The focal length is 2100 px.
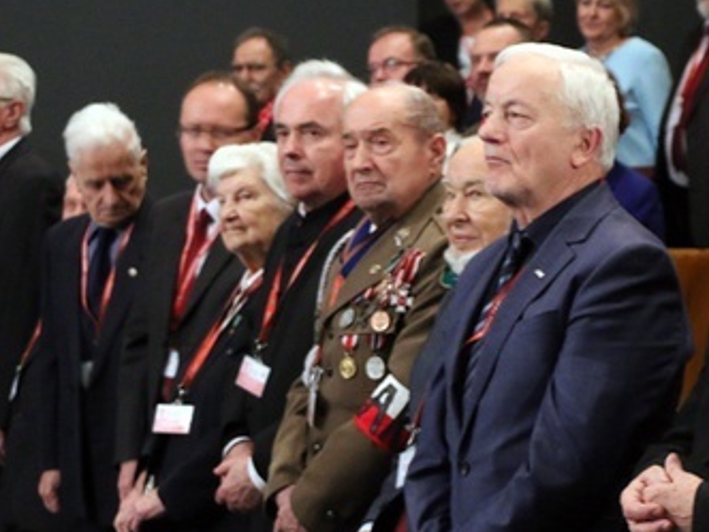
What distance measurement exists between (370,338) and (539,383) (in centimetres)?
70

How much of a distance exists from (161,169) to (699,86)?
2.95m

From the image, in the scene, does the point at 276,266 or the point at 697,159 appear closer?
the point at 276,266

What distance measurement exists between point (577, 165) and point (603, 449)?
1.58 feet

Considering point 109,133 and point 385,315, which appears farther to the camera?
point 109,133

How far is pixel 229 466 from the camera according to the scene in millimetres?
4349

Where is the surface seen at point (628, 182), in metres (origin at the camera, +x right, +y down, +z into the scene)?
(0.64, -0.19, 4.88)

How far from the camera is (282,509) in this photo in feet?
12.8

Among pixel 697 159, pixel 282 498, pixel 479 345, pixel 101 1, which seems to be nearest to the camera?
pixel 479 345

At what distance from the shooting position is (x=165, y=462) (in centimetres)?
469

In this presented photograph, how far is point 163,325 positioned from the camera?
15.8ft

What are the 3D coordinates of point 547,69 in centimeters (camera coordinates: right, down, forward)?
(30, -31, 330)

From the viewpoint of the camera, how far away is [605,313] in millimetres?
3154

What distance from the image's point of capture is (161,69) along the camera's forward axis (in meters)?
8.95

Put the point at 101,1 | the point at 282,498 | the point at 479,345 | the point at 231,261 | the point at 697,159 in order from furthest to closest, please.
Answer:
the point at 101,1 → the point at 697,159 → the point at 231,261 → the point at 282,498 → the point at 479,345

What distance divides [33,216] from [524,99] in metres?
2.96

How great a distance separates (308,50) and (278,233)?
4672mm

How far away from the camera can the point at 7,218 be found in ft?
19.8

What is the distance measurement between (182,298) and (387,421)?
1.16m

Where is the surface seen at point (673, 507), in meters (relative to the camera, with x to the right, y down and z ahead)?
(0.44, 0.33, 2.85)

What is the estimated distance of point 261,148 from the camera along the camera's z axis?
4.68 m

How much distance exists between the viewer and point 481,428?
3.24m
